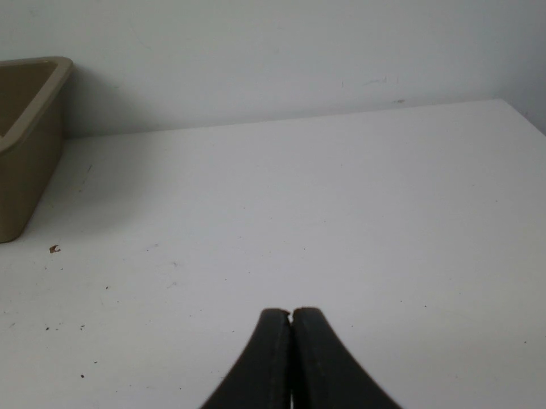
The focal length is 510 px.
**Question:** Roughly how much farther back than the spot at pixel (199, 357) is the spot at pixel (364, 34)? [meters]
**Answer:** approx. 0.237 meters

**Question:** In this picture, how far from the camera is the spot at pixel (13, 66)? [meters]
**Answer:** approx. 0.521 meters

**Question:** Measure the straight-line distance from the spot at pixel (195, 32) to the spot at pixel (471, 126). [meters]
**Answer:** approx. 0.305 meters

